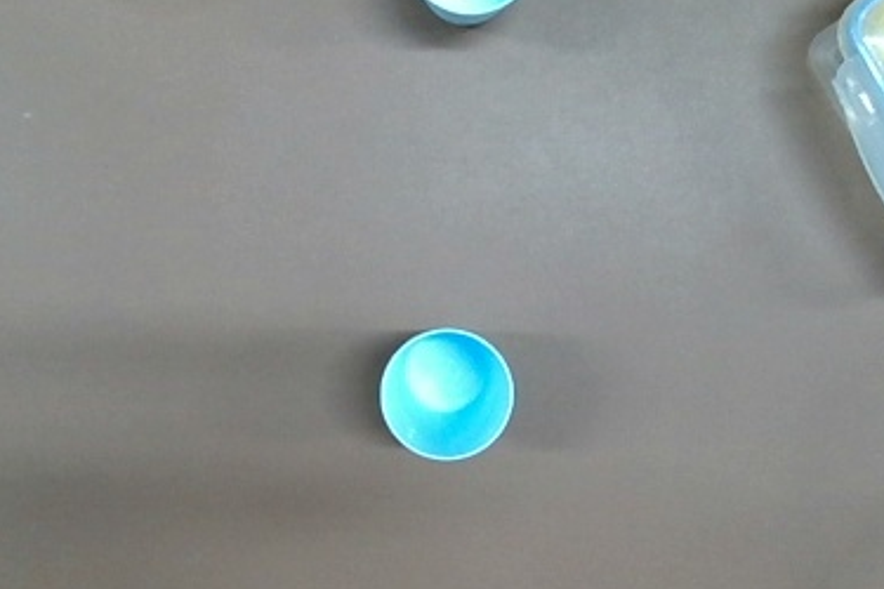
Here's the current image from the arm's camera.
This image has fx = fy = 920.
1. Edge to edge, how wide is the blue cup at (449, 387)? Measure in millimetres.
Approximately 84 millimetres.
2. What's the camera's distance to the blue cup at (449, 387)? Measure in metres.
Approximately 0.602 metres.
